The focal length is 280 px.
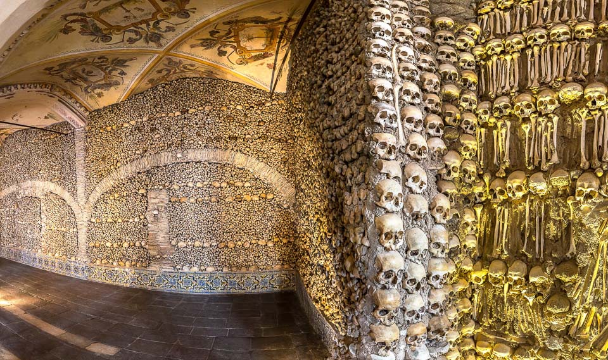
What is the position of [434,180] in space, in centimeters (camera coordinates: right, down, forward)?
(96, 0, 204)

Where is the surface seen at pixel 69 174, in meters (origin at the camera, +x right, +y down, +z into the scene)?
(-4.90, -0.12, 5.77)

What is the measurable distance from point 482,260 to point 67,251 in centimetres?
748

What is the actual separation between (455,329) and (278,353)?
1735mm

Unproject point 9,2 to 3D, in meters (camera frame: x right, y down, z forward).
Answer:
(-1.76, -1.06, 1.65)

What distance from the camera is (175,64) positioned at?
4.35 meters

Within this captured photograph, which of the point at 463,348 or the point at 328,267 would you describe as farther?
the point at 328,267

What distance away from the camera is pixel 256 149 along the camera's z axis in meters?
4.67

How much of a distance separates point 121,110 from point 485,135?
5.81m

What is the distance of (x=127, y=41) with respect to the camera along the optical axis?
367 cm

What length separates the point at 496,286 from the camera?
2.02 m

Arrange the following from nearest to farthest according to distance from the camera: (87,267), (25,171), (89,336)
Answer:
(89,336), (87,267), (25,171)

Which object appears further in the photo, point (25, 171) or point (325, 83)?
point (25, 171)

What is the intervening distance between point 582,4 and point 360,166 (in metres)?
1.81

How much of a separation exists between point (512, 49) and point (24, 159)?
32.6ft

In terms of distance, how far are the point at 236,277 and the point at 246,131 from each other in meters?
2.46

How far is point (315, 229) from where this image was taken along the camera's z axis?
122 inches

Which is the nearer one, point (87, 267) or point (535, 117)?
point (535, 117)

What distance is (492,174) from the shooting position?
6.89 ft

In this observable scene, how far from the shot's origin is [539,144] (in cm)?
192

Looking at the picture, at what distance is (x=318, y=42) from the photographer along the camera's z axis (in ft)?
9.23

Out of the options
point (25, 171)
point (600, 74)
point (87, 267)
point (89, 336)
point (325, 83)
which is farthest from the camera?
point (25, 171)

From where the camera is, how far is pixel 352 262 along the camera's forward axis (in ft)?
6.64
